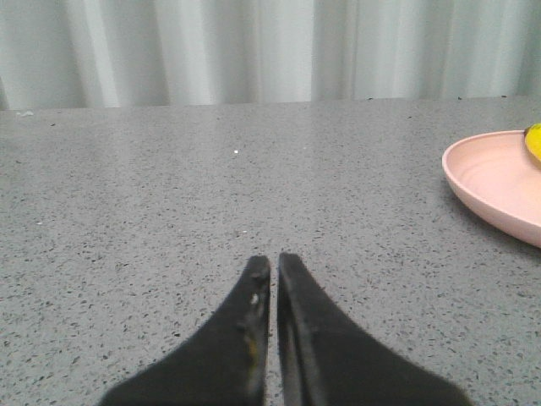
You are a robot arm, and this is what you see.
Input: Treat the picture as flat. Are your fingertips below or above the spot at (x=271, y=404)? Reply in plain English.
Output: In the picture, the fingertips are above the spot at (x=271, y=404).
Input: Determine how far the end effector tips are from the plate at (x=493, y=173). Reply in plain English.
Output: 31.7 cm.
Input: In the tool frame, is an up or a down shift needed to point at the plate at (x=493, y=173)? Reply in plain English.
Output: Go down.
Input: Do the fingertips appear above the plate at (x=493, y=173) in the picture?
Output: No.
